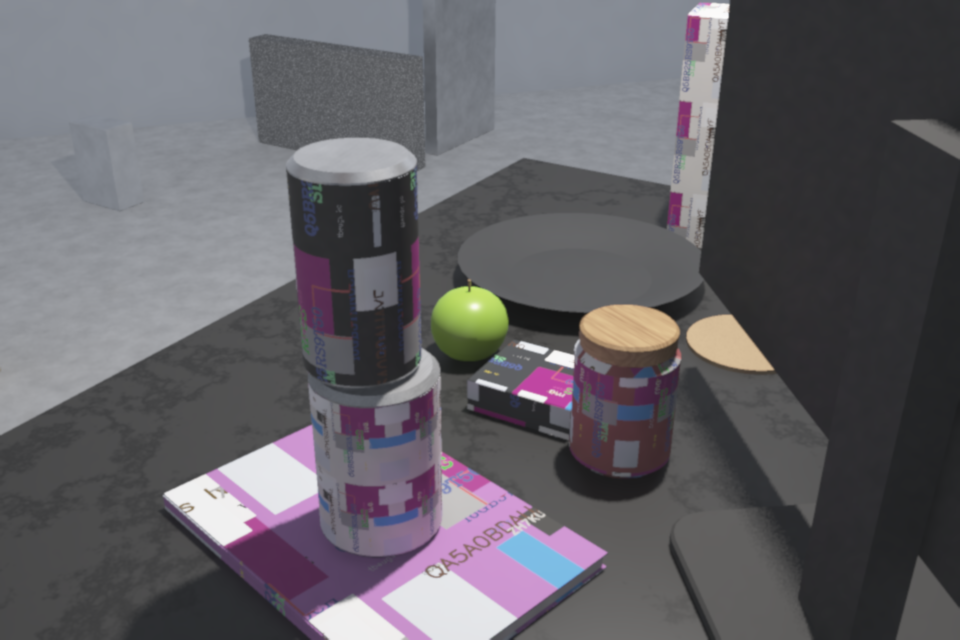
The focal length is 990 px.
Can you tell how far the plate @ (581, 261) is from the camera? 98.1 cm
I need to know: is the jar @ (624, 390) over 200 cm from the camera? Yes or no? no
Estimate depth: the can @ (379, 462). 54.2 cm
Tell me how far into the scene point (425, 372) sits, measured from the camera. 55.0 cm
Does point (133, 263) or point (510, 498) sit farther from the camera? point (133, 263)
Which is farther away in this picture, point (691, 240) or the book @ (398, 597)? point (691, 240)
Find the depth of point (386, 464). 54.4 cm
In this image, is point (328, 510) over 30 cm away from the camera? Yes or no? yes
